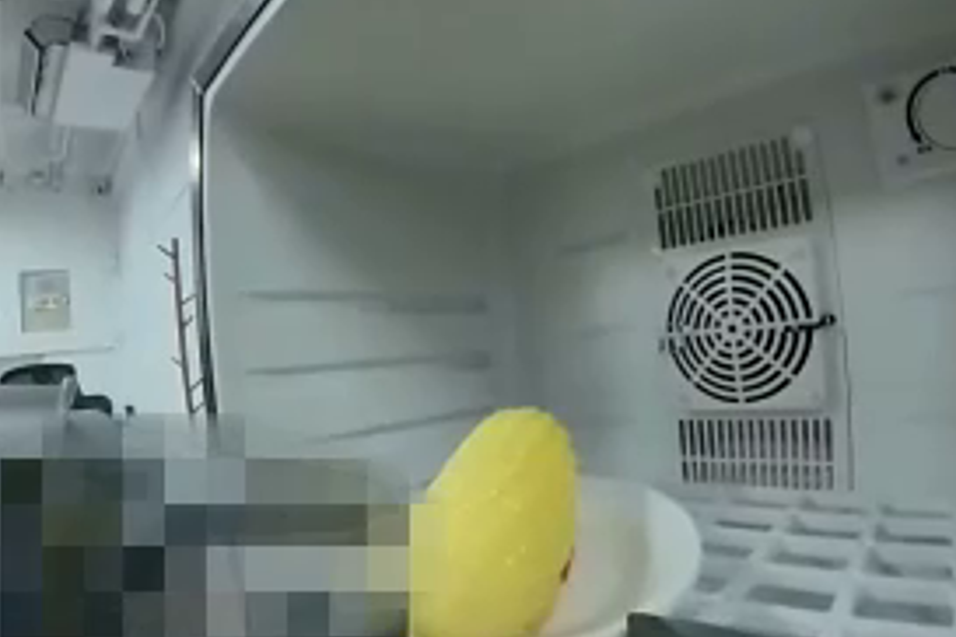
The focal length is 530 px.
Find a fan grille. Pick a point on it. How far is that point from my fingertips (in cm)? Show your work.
Where the fingertips would meet: at (474, 605), depth ≈ 10.7 cm
Fan grille: at (740, 323), depth ≈ 26.2 cm
Ahead = object depth - fingertip depth = 26.2 - 10.7 = 15.5 cm
Right of the fingertips ≈ 12.8 cm
Down from the fingertips ≈ -7.0 cm
Distance = √(ahead² + right² + down²) = √(15.5² + 12.8² + (-7.0)²) = 21.3 cm
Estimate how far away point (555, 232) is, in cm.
35.4
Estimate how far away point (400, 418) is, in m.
0.320
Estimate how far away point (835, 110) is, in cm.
22.7
